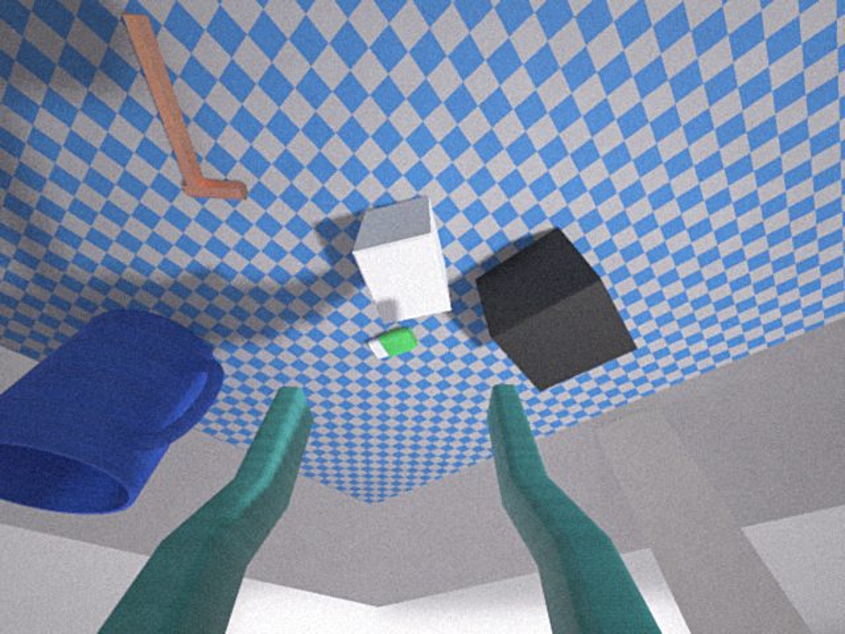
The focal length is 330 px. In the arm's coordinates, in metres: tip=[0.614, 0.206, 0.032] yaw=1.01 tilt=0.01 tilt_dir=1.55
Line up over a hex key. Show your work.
Hex key: at (174, 115)
Going straight down, the gripper lands at: (404, 294)
Offset right in the image: about -0.107 m
Offset up in the image: about 0.074 m
Image right, in the arm's axes = (cos(yaw), sin(yaw)) = (cos(1.01), sin(1.01)) = (0.532, 0.847)
Image up, in the arm's axes = (-sin(yaw), cos(yaw)) = (-0.847, 0.532)
Move = offset right * image right + offset up * image up = -0.107 * (0.532, 0.847) + 0.074 * (-0.847, 0.532) = (-0.120, -0.051) m
Target = tip + move = (0.614, 0.206) + (-0.120, -0.051) = (0.494, 0.155) m
Distance to move = sqrt((-0.120)^2 + (-0.051)^2) = 0.130 m
Lined up before the move (within 0.02 m)? 0.130 >= 0.02, so no
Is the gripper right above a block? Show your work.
Block: at (403, 260)
Going straight down, the gripper lands at: (404, 294)
Offset right in the image: about 0.001 m
Offset up in the image: about 0.019 m
Image right, in the arm's axes = (cos(yaw), sin(yaw)) = (cos(1.01), sin(1.01)) = (0.532, 0.847)
Image up, in the arm's axes = (-sin(yaw), cos(yaw)) = (-0.847, 0.532)
Move = offset right * image right + offset up * image up = 0.001 * (0.532, 0.847) + 0.019 * (-0.847, 0.532) = (-0.016, 0.011) m
Target = tip + move = (0.614, 0.206) + (-0.016, 0.011) = (0.598, 0.217) m
Distance to move = sqrt((-0.016)^2 + 0.011^2) = 0.019 m
Lined up (within 0.02 m)? 0.019 < 0.02, so yes
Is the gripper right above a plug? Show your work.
Plug: at (394, 342)
Going straight down, the gripper lands at: (404, 294)
Offset right in the image: about -0.013 m
Offset up in the image: about -0.074 m
Image right, in the arm's axes = (cos(yaw), sin(yaw)) = (cos(1.01), sin(1.01)) = (0.532, 0.847)
Image up, in the arm's axes = (-sin(yaw), cos(yaw)) = (-0.847, 0.532)
Move = offset right * image right + offset up * image up = -0.013 * (0.532, 0.847) + (-0.074) * (-0.847, 0.532) = (0.056, -0.050) m
Target = tip + move = (0.614, 0.206) + (0.056, -0.050) = (0.670, 0.156) m
Distance to move = sqrt(0.056^2 + (-0.050)^2) = 0.075 m
Lined up (within 0.02 m)? 0.075 >= 0.02, so no
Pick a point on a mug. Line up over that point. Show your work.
Mug: at (103, 412)
Going straight down, the gripper lands at: (404, 294)
Offset right in the image: about -0.173 m
Offset up in the image: about -0.060 m
Image right, in the arm's axes = (cos(yaw), sin(yaw)) = (cos(1.01), sin(1.01)) = (0.532, 0.847)
Image up, in the arm's axes = (-sin(yaw), cos(yaw)) = (-0.847, 0.532)
Move = offset right * image right + offset up * image up = -0.173 * (0.532, 0.847) + (-0.060) * (-0.847, 0.532) = (-0.041, -0.178) m
Target = tip + move = (0.614, 0.206) + (-0.041, -0.178) = (0.573, 0.028) m
Distance to move = sqrt((-0.041)^2 + (-0.178)^2) = 0.183 m
Lined up before the move (within 0.02 m)? 0.183 >= 0.02, so no
